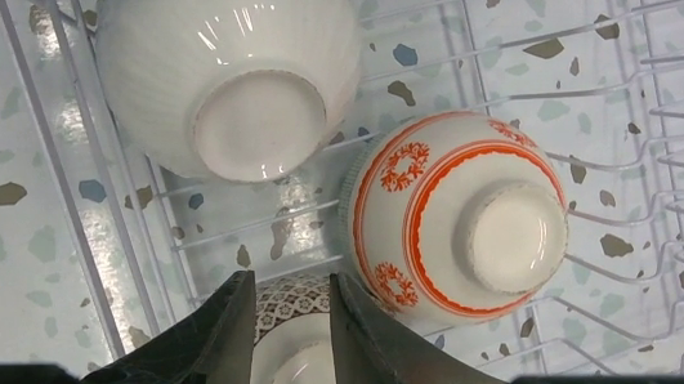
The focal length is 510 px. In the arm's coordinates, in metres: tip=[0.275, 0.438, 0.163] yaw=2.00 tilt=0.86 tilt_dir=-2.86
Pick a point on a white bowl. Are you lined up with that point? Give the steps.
White bowl: pixel (228, 39)
Spot straight below the gripper: (250, 244)
Offset right in the image ≈ -0.016 m
Offset up in the image ≈ 0.081 m
Image right, in the arm's axes = (cos(yaw), sin(yaw)) = (cos(2.00), sin(2.00)) = (-0.416, 0.909)
Image up, in the arm's axes = (-sin(yaw), cos(yaw)) = (-0.909, -0.416)
Move = offset right × image right + offset up × image up = -0.016 × (-0.416, 0.909) + 0.081 × (-0.909, -0.416) = (-0.067, -0.048) m
New position = tip + move = (0.275, 0.438) + (-0.067, -0.048) = (0.208, 0.390) m
Length of the move = √((-0.067)² + (-0.048)²) = 0.082 m
Lined up (within 0.02 m)? 0.082 ≥ 0.02, so no
